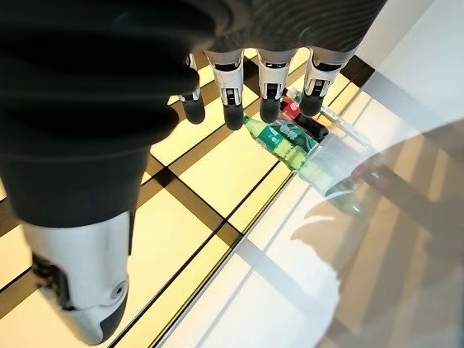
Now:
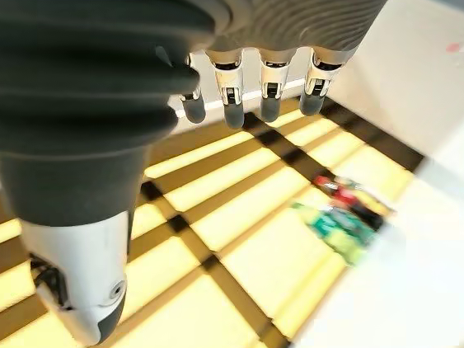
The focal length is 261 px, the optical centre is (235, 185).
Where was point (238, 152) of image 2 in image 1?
hidden
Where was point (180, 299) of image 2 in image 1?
hidden
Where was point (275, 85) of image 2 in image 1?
on the gripper
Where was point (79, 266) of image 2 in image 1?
on the gripper
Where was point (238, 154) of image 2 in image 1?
hidden
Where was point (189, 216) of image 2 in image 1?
hidden
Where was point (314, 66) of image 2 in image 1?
on the gripper
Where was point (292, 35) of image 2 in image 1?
on the gripper
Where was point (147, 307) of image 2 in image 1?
hidden
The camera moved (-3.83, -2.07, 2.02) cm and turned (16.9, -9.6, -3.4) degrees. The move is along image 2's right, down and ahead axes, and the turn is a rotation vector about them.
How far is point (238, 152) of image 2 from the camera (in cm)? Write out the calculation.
Match in image 1: hidden, so can't triangulate
Depth ≈ 95.9 cm
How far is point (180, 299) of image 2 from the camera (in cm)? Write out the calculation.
Match in image 1: hidden, so can't triangulate
Depth ≈ 56.3 cm
